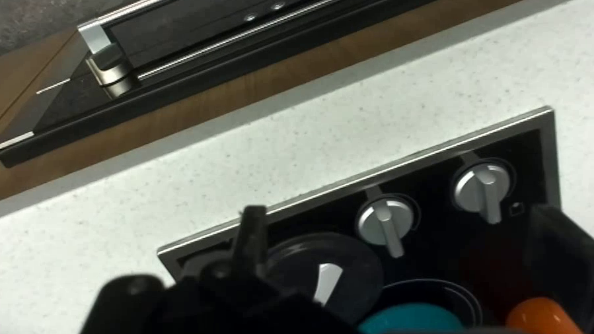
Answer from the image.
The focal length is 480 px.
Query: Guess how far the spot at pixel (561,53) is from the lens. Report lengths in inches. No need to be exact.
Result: 12 in
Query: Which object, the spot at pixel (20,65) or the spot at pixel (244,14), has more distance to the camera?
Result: The spot at pixel (20,65)
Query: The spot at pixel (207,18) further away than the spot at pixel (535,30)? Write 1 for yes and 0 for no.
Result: 1
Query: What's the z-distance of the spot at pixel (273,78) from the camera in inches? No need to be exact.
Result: 16 in
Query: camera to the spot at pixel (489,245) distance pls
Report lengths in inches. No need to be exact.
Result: 15 in
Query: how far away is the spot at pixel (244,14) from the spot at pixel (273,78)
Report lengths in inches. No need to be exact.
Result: 5 in
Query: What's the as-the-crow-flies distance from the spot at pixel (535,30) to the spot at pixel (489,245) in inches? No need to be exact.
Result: 7 in
